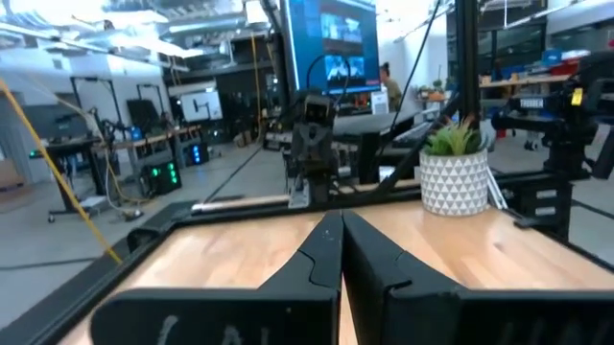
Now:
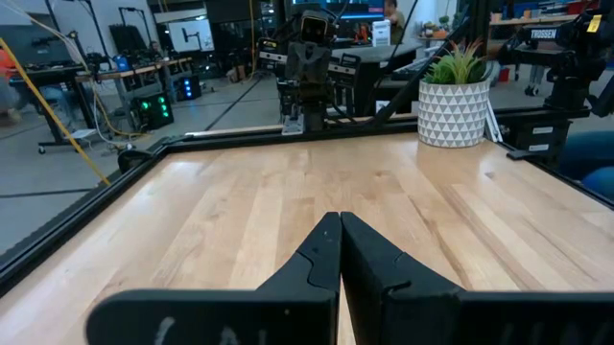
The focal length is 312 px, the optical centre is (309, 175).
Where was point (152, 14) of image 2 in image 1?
[166, 88]
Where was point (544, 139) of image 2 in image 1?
[549, 202]
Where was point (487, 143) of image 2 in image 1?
[492, 210]
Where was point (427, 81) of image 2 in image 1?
[426, 153]
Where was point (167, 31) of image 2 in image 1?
[179, 102]
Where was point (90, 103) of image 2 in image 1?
[103, 172]
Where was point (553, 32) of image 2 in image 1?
[540, 101]
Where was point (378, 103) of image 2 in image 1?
[381, 168]
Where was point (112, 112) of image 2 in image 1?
[123, 179]
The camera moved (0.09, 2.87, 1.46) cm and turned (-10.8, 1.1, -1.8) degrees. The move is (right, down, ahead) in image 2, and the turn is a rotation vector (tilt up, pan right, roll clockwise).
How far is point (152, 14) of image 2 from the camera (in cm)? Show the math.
Match in image 1: (166, 88)
Lens distortion: small
With the camera's turn undone = (166, 88) rotated by (10.8, -1.1, 1.8) degrees = (151, 14)
Shift in x = 151 - 152 = -1 px, too small to triangulate
Estimated depth ≈ 530.9 cm
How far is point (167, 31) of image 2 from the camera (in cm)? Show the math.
Match in image 1: (179, 102)
Lens distortion: small
With the camera's turn undone = (179, 102) rotated by (10.8, -1.1, 1.8) degrees = (166, 31)
Shift in x = 166 - 167 = -1 px, too small to triangulate
Estimated depth ≈ 551.1 cm
